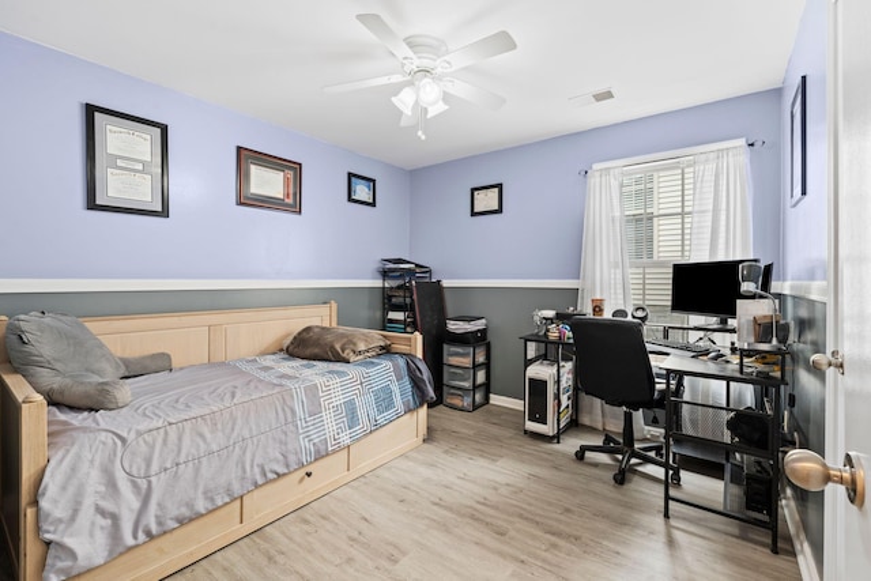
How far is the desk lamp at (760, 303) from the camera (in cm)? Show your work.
Edges: (758, 263), (758, 347)
Real size ≈ 40.3 cm
Size in pixels = 347 − 263 = 84 px
Focal length ≈ 410 px
Depth = focal length × real size / size in pixels = 410 × 40.3 / 84 = 196.7 cm
